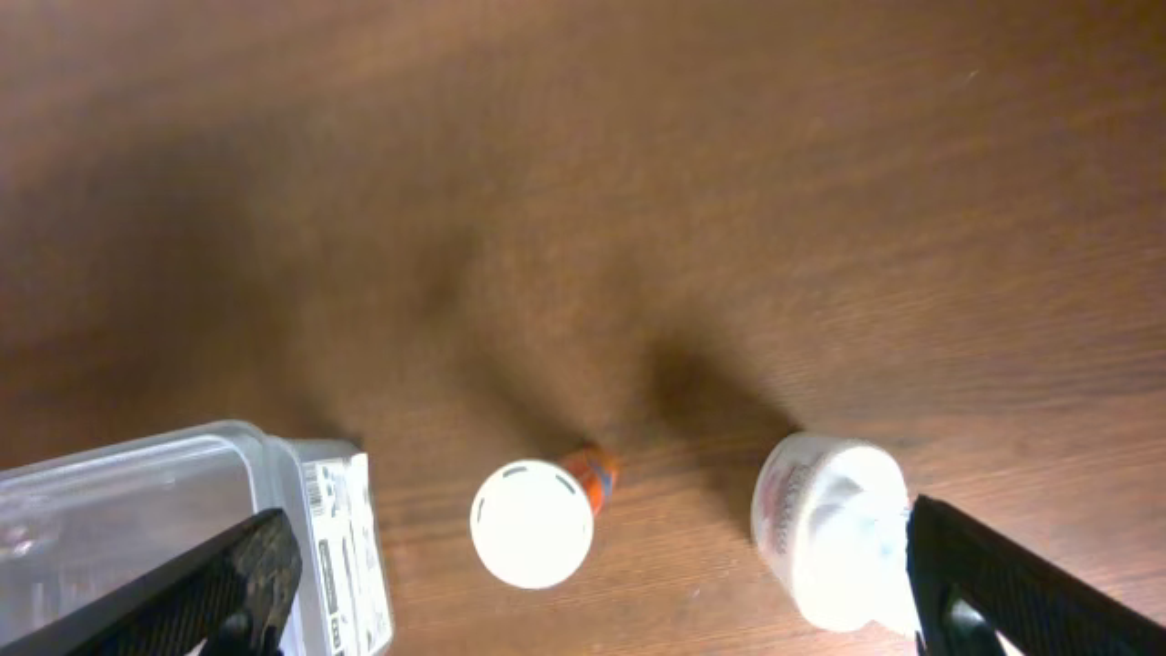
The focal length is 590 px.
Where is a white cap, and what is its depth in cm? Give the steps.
Pixel: (532, 520)
Opposite edges: (531, 460), (531, 587)
Apparent size = 587 - 460 = 127 px
Actual size ~ 3.5 cm
Depth = focal length * actual size / apparent size = 590 * 3.5 / 127 = 16.3 cm
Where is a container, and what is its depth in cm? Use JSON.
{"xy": [106, 509], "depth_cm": 33.1}
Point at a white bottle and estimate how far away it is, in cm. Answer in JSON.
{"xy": [831, 503], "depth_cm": 18.7}
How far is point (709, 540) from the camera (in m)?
0.28
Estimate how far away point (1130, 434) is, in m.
0.27
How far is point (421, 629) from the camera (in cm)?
29.7
